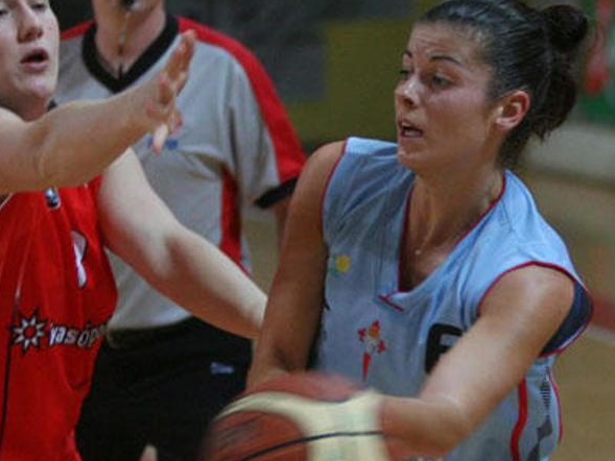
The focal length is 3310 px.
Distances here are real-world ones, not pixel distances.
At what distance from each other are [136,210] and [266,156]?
2.29m

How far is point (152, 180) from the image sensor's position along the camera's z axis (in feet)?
28.5

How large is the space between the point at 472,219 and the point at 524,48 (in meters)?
0.31

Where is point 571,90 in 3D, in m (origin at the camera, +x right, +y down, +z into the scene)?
(0.47, -0.25, 5.89)

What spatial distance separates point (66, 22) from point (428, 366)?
92.5 feet

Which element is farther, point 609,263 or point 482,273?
point 609,263

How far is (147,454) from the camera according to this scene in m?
11.8

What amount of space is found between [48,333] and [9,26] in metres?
0.57

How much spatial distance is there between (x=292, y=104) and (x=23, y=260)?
25.0 meters

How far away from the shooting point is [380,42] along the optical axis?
3050 centimetres

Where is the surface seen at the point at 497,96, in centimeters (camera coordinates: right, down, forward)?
(32, -22, 553)

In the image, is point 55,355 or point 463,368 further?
point 55,355

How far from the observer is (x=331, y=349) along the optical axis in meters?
5.75

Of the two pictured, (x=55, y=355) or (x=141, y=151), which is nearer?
(x=55, y=355)

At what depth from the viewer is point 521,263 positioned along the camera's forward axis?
5.30 m

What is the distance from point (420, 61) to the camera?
5470 mm

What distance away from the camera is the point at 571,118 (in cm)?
2785

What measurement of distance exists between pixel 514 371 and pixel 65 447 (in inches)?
55.4

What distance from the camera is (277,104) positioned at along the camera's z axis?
29.0ft

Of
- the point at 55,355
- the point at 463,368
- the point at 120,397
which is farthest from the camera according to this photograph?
the point at 120,397

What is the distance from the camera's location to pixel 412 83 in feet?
17.9

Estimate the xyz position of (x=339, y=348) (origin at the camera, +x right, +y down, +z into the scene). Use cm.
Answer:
(6, 20, 572)

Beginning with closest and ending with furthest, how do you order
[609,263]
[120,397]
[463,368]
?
1. [463,368]
2. [120,397]
3. [609,263]
